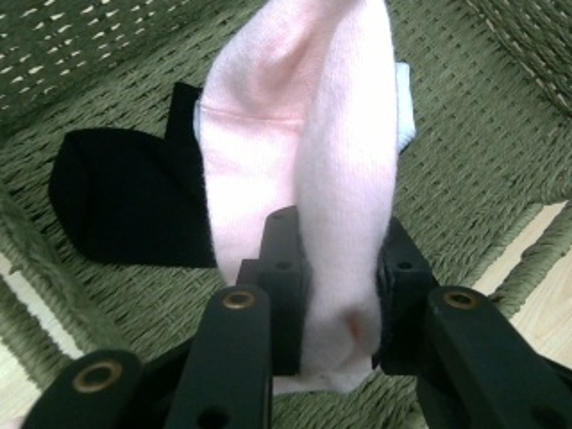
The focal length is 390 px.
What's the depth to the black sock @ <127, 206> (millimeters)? Around 229 millimeters.
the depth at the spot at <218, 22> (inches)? 11.1 inches or so.
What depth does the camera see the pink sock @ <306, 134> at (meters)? The camera is 0.097 meters from the pink sock @ <306, 134>.
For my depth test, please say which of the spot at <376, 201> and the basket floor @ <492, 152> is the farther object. The basket floor @ <492, 152> sits farther back.
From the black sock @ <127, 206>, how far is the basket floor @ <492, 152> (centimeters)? Somewhere around 27.0 centimeters.
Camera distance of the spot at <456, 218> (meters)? Its depth is about 0.284 meters.
